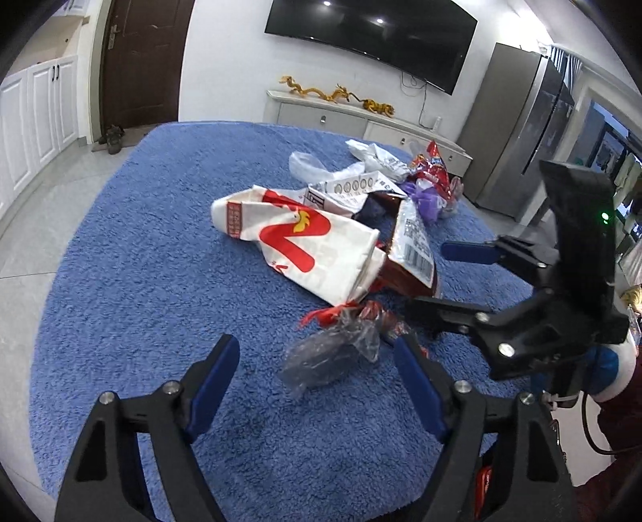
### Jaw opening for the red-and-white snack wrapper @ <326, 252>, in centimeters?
5.3 cm.

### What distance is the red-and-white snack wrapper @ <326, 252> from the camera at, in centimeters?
17.2 cm.

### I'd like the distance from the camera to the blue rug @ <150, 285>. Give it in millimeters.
151 mm.

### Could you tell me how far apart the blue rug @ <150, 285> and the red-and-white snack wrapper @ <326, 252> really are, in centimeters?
13.2 cm.

